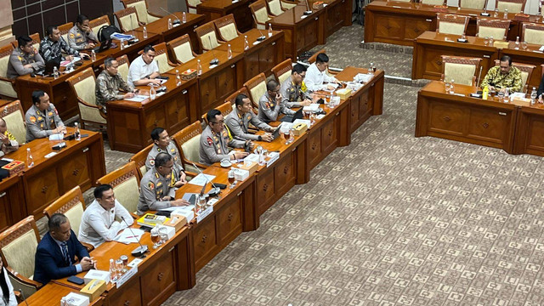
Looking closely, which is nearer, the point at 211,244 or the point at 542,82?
the point at 211,244

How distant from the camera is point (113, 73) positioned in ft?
34.8

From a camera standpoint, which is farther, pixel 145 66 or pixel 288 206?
pixel 145 66

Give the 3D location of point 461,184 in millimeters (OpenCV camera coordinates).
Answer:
(2355, 395, 9781)

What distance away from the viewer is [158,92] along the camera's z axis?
1068 centimetres

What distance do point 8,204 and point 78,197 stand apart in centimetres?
137

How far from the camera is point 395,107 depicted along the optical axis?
1222 cm

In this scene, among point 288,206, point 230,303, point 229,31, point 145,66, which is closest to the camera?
point 230,303

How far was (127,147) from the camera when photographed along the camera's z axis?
10.6 m

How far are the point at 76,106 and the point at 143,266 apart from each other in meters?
5.35

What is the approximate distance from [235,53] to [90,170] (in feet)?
11.7

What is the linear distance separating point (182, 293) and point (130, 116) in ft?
11.3

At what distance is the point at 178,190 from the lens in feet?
27.0

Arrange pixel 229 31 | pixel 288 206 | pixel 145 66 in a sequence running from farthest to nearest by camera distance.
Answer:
pixel 229 31 → pixel 145 66 → pixel 288 206

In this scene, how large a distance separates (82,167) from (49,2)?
534 cm

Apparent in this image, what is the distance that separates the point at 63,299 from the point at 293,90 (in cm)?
522

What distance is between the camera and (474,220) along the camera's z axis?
8.97 m

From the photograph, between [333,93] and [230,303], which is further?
[333,93]

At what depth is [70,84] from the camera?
34.6 feet

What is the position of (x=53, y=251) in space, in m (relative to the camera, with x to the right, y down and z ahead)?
(-1.86, 0.84, 6.75)

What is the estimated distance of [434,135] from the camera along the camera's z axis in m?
11.1

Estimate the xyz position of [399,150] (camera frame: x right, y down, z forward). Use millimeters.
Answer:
(1730, -29, 10742)

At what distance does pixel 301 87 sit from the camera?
1086cm
